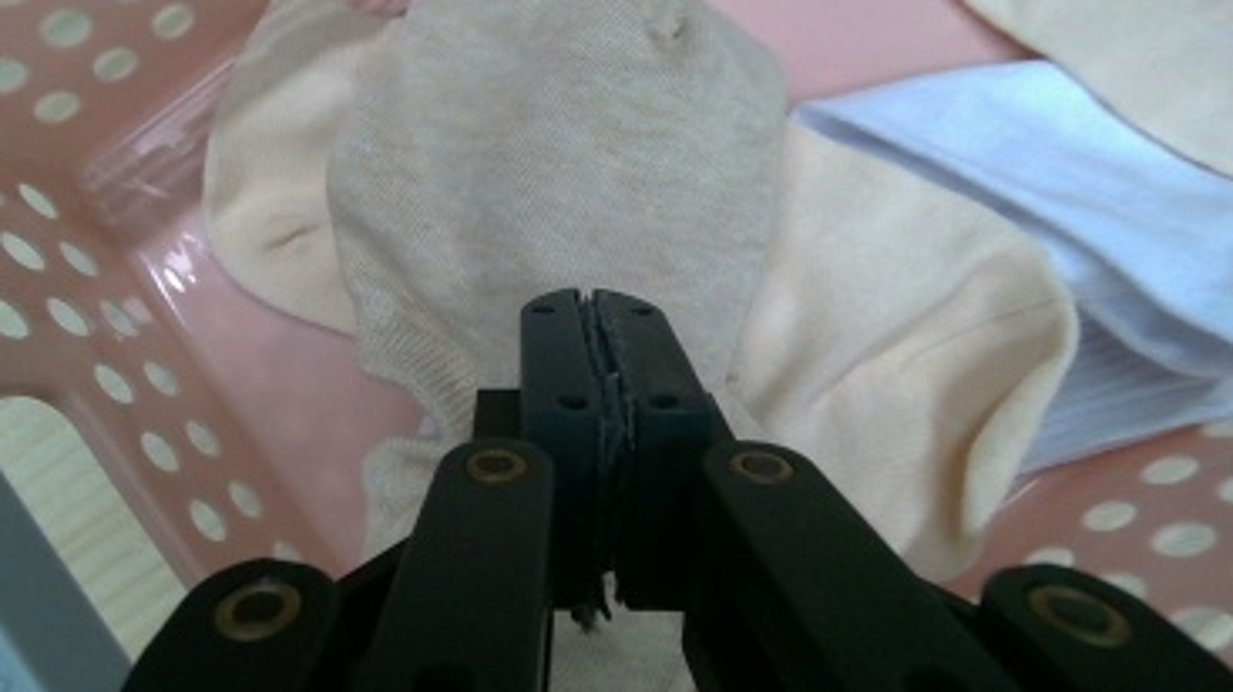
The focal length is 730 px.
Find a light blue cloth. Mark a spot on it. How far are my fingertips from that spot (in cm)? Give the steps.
Where the fingertips would meet: pixel (586, 364), depth ≈ 11.4 cm
Light blue cloth: pixel (996, 129), depth ≈ 15.2 cm
Forward = object depth - fingertip depth = 15.2 - 11.4 = 3.8 cm
Right of the fingertips ≈ 8.9 cm
Down from the fingertips ≈ -4.7 cm
Distance = √(forward² + right² + down²) = √(3.8² + 8.9² + (-4.7)²) = 10.8 cm
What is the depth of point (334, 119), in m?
0.16
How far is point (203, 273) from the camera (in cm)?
16.8
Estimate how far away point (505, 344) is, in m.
0.14
